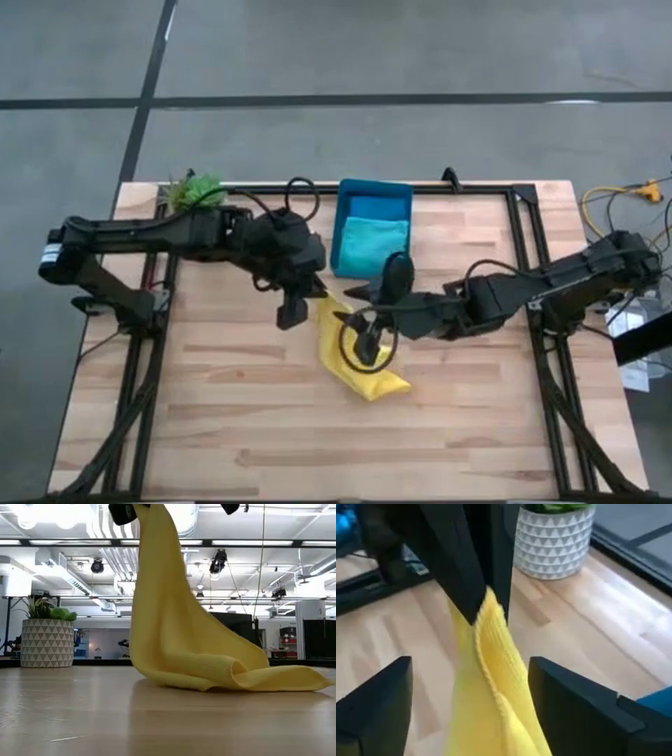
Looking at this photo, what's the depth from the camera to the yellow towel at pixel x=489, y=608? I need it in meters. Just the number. 0.129
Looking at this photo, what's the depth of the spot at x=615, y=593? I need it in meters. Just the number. 0.555
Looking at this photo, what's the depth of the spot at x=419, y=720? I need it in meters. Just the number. 0.399
